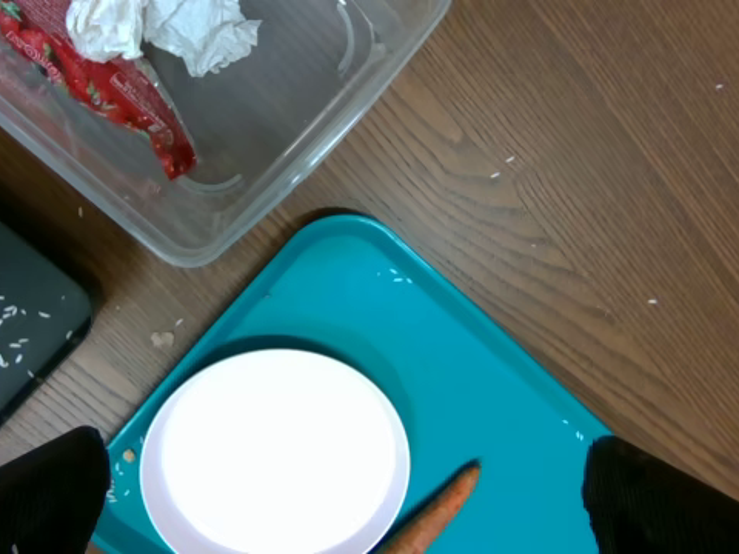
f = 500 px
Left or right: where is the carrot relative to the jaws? right
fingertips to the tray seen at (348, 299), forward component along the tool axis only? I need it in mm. 237 millimetres
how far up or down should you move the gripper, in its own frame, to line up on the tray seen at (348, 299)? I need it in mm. down by 94 millimetres
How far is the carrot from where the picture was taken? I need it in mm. 381 millimetres
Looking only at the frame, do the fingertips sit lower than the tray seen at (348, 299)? yes
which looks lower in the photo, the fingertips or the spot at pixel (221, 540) the spot at pixel (221, 540)
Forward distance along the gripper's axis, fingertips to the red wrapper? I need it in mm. 219 millimetres
